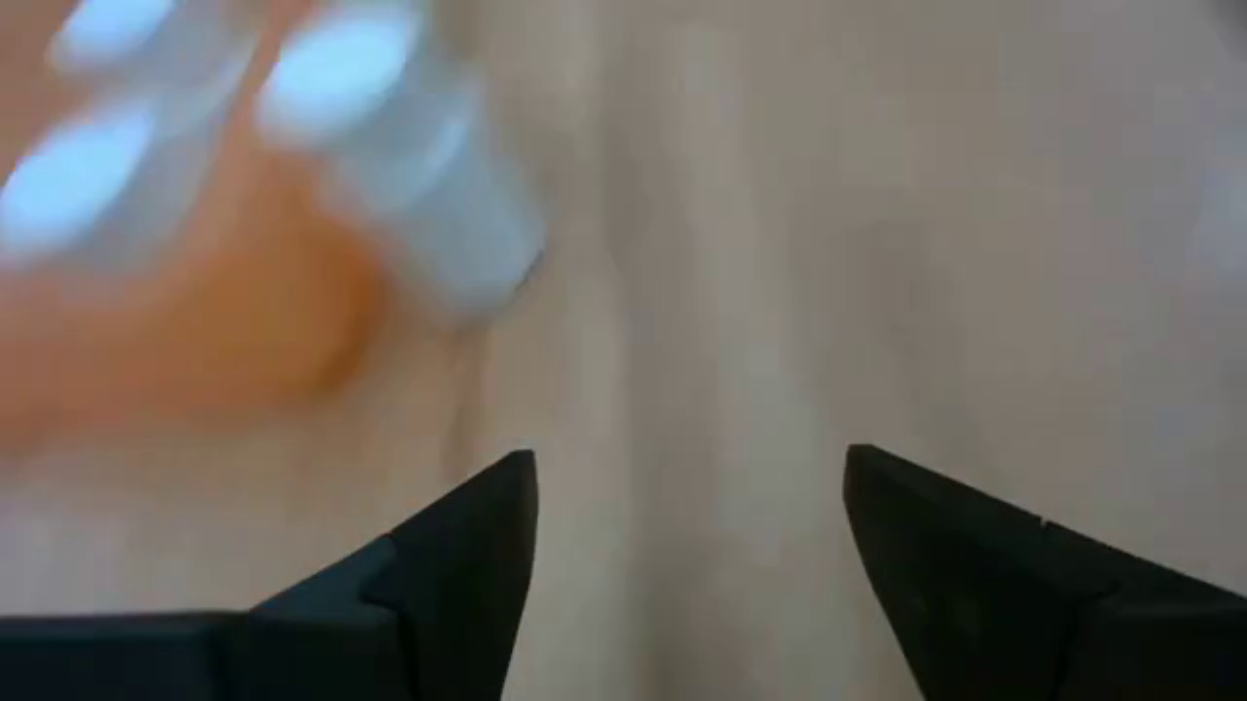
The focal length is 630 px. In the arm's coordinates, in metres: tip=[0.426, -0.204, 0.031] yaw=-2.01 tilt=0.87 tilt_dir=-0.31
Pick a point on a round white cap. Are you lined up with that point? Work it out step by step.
Round white cap: at (336, 78)
Where the gripper would land, going straight down: (702, 523)
Error right in the picture ~ -0.067 m
Error up in the picture ~ 0.078 m
Picture right, in the arm's axes = (cos(yaw), sin(yaw)) = (cos(-2.01), sin(-2.01)) = (-0.425, -0.905)
Picture up, in the arm's axes = (-sin(yaw), cos(yaw)) = (0.905, -0.425)
Move = error right * picture right + error up * picture up = -0.067 * (-0.425, -0.905) + 0.078 * (0.905, -0.425) = (0.099, 0.027) m
Target = tip + move = (0.426, -0.204) + (0.099, 0.027) = (0.525, -0.177) m
Distance to move = sqrt(0.099**2 + 0.027**2) = 0.103 m
Lined up (within 0.02 m)? 0.103 >= 0.02, so no
